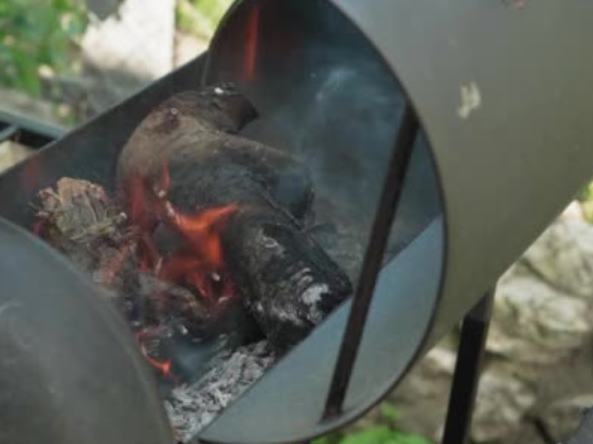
Q: How far off is the metal rod at (371,263) from whoever took this picture?
Options: 3.50 meters | 1.87 meters
A: 1.87 meters
Q: distance camera the burning log at (228,213)
Options: 0.58 meters | 4.43 meters | 1.14 meters | 2.24 meters
A: 2.24 meters
Q: Tell me which of point (532,128) and point (93,165) is more distant from the lens.
Options: point (93,165) | point (532,128)
A: point (93,165)
Q: What is the distance between the metal rod at (371,263) and point (93,165), measured point to point?
Options: 0.33 meters | 0.54 meters
A: 0.54 meters
